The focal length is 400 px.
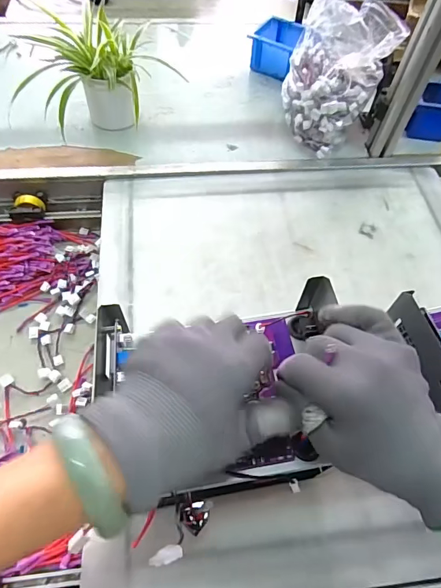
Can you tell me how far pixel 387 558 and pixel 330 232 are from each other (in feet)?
1.424

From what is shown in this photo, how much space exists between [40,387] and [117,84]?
0.488 m

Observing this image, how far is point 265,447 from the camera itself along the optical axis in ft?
1.065

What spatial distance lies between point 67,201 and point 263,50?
0.505 metres

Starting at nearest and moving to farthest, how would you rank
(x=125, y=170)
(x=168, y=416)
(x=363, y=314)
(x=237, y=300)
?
(x=168, y=416) → (x=363, y=314) → (x=237, y=300) → (x=125, y=170)

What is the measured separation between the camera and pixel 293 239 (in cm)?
62.4

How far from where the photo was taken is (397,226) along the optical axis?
65.4 cm

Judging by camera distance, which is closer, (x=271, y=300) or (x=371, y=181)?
(x=271, y=300)

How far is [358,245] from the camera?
626mm

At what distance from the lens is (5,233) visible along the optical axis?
644mm

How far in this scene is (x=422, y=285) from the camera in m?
0.590

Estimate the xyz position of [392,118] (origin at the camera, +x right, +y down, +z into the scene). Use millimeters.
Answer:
(290, -297, 671)

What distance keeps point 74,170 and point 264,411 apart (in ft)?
1.945

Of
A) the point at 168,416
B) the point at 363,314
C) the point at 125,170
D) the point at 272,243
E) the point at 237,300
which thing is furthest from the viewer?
the point at 125,170

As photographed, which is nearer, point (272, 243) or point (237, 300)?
point (237, 300)

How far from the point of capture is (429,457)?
239mm

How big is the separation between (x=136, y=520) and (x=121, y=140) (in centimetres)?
60.7

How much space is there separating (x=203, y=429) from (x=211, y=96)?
755mm

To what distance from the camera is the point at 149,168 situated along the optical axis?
0.689 m

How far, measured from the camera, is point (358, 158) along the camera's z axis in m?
0.729

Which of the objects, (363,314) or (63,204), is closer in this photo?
(363,314)

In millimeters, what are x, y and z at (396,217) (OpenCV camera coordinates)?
(293, -128, 664)

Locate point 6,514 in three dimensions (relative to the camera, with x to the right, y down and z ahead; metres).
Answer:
(-0.100, 0.103, 0.187)
